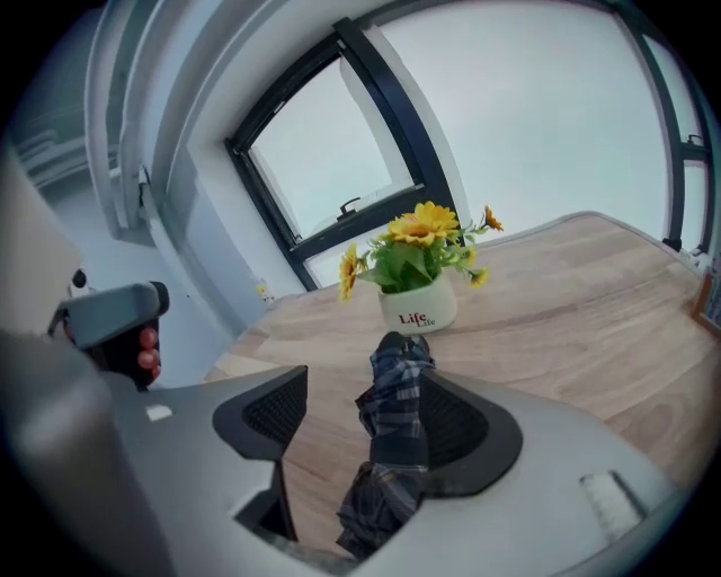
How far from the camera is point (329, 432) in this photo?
0.571 feet

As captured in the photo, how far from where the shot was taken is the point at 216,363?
1.739ft

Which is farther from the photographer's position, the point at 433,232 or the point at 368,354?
the point at 368,354

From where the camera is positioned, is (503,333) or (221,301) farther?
(221,301)

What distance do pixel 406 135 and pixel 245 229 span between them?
88.8 cm

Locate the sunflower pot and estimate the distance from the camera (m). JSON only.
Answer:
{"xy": [420, 302], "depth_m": 0.227}

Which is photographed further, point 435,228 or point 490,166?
point 490,166

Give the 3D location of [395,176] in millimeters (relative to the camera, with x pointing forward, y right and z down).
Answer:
(671, 146, -484)

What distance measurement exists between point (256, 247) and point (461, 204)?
3.383ft

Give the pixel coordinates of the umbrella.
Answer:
(394, 434)

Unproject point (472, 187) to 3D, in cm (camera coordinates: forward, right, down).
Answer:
(57.7, 45.6, -40.8)

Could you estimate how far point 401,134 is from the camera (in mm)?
512

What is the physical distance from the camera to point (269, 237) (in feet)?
3.025

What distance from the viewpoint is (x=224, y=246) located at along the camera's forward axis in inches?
30.75

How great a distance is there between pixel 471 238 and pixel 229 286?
4.455 ft

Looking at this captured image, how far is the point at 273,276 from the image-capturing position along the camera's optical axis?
2.940ft

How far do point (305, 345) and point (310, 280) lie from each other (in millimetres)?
744

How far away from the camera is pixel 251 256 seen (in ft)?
2.639

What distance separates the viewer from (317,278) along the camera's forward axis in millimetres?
1084
